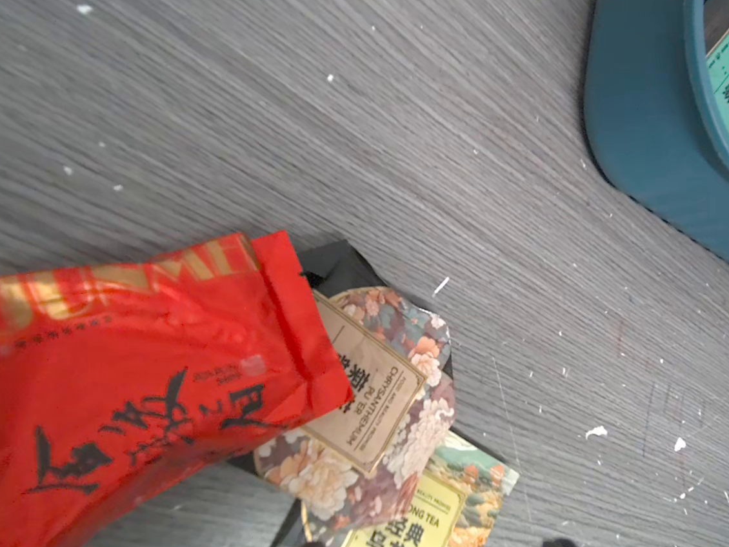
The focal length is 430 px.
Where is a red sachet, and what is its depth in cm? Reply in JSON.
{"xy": [67, 386], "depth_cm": 9.3}
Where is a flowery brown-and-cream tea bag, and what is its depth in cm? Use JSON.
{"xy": [351, 461], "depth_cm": 14.5}
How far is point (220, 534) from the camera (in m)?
0.131
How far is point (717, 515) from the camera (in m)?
0.276
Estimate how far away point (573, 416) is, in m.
0.212
